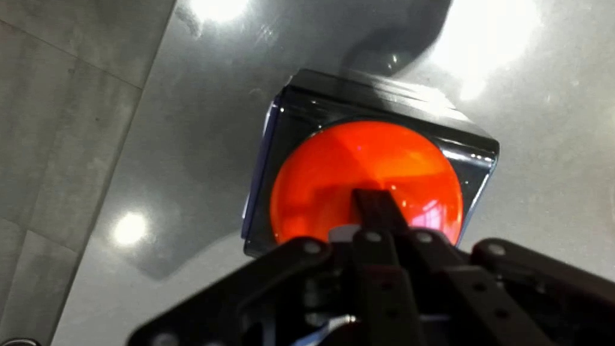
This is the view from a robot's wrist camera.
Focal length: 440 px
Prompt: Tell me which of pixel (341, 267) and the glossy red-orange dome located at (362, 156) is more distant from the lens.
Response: The glossy red-orange dome located at (362, 156).

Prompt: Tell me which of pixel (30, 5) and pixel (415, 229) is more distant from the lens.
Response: Pixel (30, 5).

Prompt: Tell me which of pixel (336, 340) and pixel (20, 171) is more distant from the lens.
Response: Pixel (20, 171).

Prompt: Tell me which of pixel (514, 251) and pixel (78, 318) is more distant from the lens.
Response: Pixel (78, 318).

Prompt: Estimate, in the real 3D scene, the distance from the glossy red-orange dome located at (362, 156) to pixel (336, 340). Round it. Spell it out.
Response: Ten centimetres.

